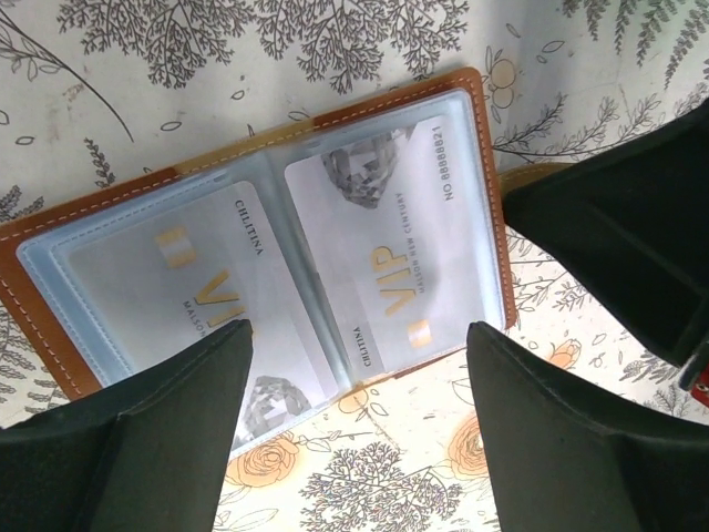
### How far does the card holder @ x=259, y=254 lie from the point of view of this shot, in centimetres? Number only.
14.6

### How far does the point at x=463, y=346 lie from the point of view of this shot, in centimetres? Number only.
18.7

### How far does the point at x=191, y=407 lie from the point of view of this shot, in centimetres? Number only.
10.0

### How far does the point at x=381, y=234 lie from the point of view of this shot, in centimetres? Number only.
15.8

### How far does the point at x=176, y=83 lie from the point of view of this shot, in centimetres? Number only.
13.5

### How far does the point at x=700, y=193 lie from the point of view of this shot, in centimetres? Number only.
11.4

